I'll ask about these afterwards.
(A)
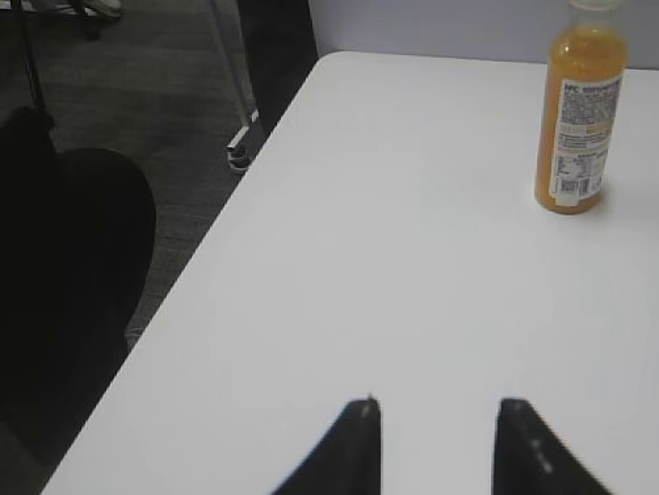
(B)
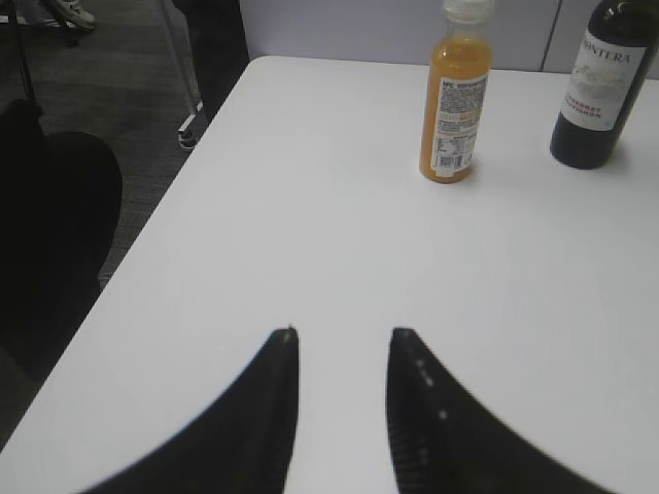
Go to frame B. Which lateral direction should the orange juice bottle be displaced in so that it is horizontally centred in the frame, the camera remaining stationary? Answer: left
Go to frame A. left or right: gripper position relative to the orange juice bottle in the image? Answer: left
